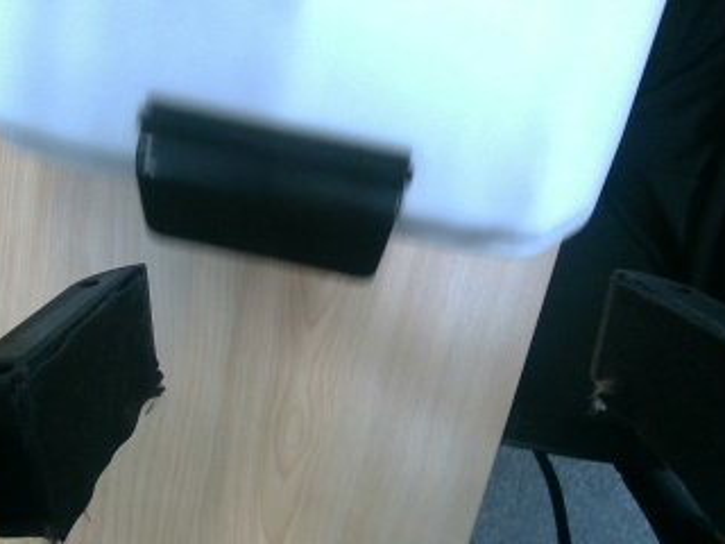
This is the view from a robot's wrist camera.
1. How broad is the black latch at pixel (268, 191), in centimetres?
3.5
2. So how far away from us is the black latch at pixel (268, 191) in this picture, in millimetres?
126
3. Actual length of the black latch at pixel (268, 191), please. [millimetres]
68
